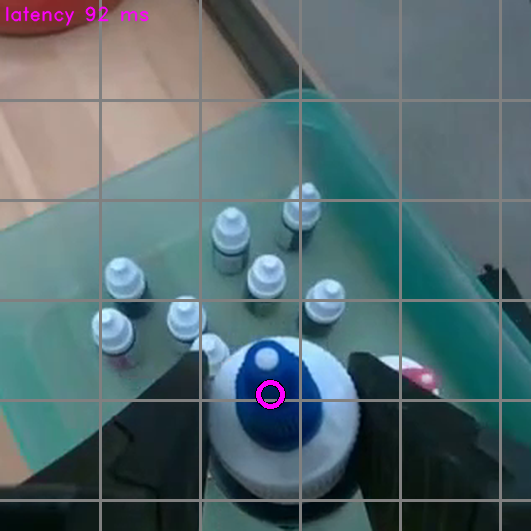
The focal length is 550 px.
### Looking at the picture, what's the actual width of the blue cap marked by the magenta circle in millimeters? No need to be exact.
13 millimetres

